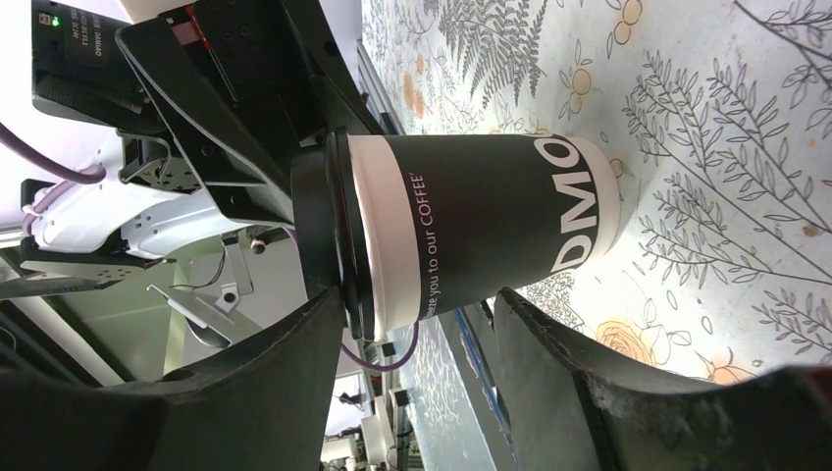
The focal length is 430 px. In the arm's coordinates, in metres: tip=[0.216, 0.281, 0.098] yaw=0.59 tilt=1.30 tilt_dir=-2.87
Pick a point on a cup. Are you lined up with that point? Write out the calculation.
Cup: at (480, 226)
Spot straight below the gripper: (445, 287)
Offset right in the image ≈ -0.004 m
Offset up in the image ≈ 0.021 m
Image right, in the arm's axes = (cos(yaw), sin(yaw)) = (cos(0.59), sin(0.59)) = (0.831, 0.556)
Image up, in the arm's axes = (-sin(yaw), cos(yaw)) = (-0.556, 0.831)
Move = offset right × image right + offset up × image up = -0.004 × (0.831, 0.556) + 0.021 × (-0.556, 0.831) = (-0.015, 0.015) m
Goal = tip + move = (0.216, 0.281) + (-0.015, 0.015) = (0.201, 0.296) m
Distance to move = √((-0.015)² + 0.015²) = 0.021 m
Lined up (within 0.02 m)? 0.021 ≥ 0.02, so no
